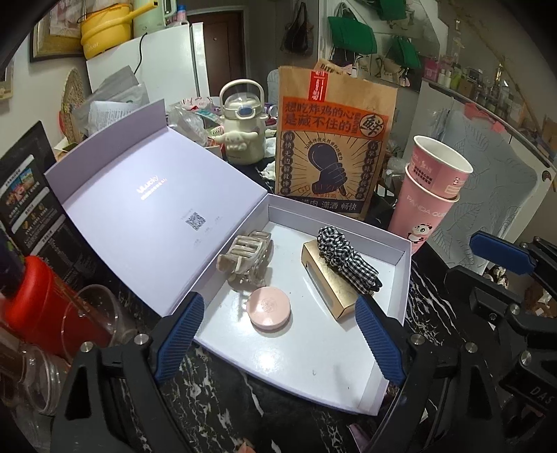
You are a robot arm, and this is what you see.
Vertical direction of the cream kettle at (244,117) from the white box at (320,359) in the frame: up
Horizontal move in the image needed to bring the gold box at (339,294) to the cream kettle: left.
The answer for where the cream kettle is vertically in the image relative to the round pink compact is up.
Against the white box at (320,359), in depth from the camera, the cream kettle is farther.
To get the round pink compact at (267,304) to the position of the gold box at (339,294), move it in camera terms 7.9 cm right, 1.2 cm up and 1.1 cm back.
